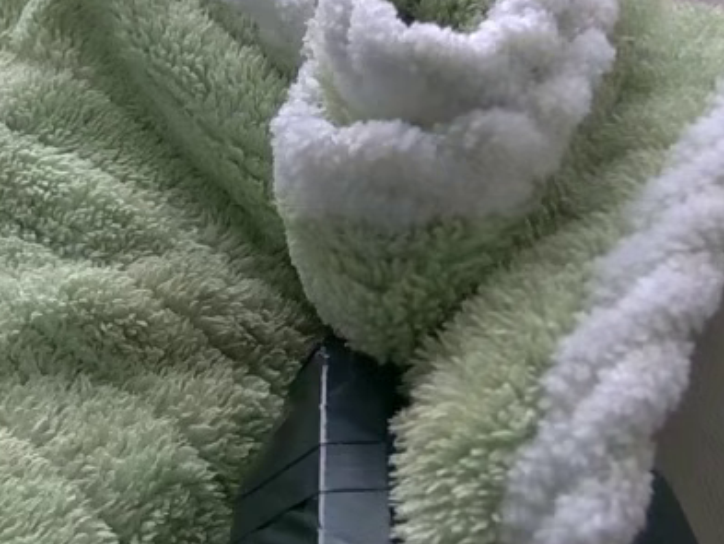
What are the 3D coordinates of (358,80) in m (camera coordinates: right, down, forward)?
(0.000, -0.016, 0.060)

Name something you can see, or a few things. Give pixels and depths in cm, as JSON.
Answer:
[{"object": "fluffy green towel", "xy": [129, 283], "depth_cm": 8.4}]

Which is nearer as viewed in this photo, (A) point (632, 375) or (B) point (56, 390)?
(A) point (632, 375)

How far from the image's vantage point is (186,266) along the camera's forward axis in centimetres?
8.7

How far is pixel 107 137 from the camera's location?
94mm

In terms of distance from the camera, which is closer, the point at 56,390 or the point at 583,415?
the point at 583,415

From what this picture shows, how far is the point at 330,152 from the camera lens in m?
0.06

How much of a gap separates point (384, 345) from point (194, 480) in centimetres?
2.4

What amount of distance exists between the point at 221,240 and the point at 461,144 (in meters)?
0.04

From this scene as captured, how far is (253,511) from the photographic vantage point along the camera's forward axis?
0.07 meters

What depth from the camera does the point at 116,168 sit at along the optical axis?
9.2 cm

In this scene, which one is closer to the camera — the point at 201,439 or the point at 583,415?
the point at 583,415

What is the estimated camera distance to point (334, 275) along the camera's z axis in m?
0.07

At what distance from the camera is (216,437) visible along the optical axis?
77mm

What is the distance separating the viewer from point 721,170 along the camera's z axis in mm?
61

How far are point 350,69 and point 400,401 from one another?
1.21 inches

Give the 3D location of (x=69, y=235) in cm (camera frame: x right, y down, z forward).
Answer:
(-3.6, -0.5, 8.8)

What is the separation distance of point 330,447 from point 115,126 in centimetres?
5.6
